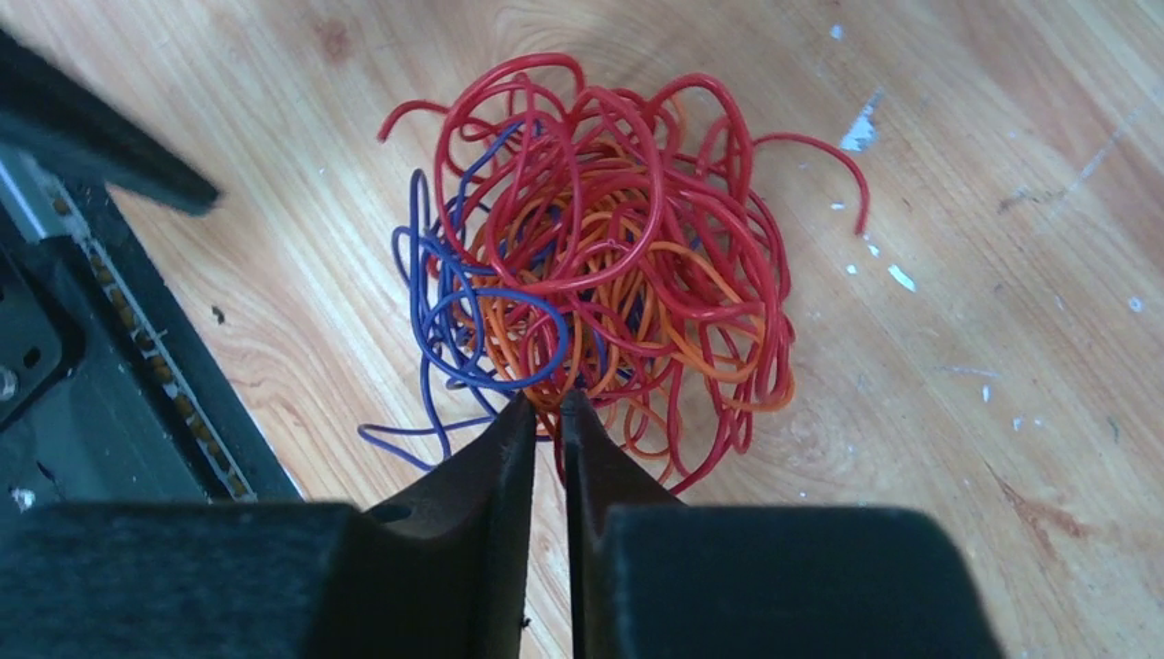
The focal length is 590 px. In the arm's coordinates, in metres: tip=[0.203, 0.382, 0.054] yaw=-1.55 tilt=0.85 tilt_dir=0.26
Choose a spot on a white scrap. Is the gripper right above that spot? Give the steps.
White scrap: at (899, 275)
Going straight down, the gripper lands at: (591, 381)
Gap right in the image ~ 0.089 m
Gap up in the image ~ 0.033 m
Image right, in the arm's axes = (cos(yaw), sin(yaw)) = (cos(-1.55), sin(-1.55)) = (0.021, -1.000)
Image up, in the arm's axes = (-sin(yaw), cos(yaw)) = (1.000, 0.021)
Move = gap right * image right + gap up * image up = 0.089 * (0.021, -1.000) + 0.033 * (1.000, 0.021) = (0.035, -0.088) m
Target = tip + move = (0.203, 0.382) + (0.035, -0.088) = (0.238, 0.294) m
Distance to move = sqrt(0.035**2 + (-0.088)**2) = 0.095 m
Lined up (within 0.02 m)? 0.095 >= 0.02, so no
